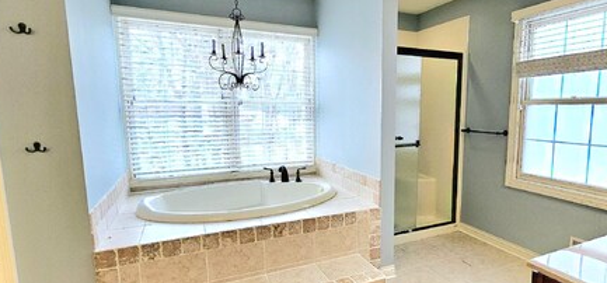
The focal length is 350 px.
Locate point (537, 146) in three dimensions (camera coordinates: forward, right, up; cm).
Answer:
(254, 188, -4)

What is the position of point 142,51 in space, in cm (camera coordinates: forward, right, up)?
(298, -120, 69)

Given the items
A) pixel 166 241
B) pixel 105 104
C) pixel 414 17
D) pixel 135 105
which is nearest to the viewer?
pixel 166 241

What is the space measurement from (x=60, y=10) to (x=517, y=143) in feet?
9.94

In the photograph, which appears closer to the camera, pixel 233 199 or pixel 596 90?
pixel 596 90

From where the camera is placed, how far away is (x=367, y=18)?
247 centimetres

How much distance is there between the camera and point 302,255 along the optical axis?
2.21m

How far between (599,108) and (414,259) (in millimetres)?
1768

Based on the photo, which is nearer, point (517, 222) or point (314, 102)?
point (517, 222)

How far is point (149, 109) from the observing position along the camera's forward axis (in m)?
3.03

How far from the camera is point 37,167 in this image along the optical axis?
181 centimetres

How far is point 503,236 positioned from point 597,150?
3.51ft

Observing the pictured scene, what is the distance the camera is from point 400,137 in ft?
11.0

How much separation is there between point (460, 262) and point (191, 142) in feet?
8.06

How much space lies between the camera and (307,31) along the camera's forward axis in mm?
3309

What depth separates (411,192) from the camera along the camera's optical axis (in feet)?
11.3

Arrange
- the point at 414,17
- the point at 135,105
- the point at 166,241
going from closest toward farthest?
1. the point at 166,241
2. the point at 135,105
3. the point at 414,17

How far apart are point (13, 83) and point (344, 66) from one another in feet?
6.45

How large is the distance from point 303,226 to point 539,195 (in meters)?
1.88

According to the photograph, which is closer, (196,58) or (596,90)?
(596,90)

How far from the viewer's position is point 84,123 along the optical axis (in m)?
1.97

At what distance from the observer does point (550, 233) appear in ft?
7.93

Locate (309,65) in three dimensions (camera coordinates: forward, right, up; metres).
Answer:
(3.40, 0.08, 0.72)
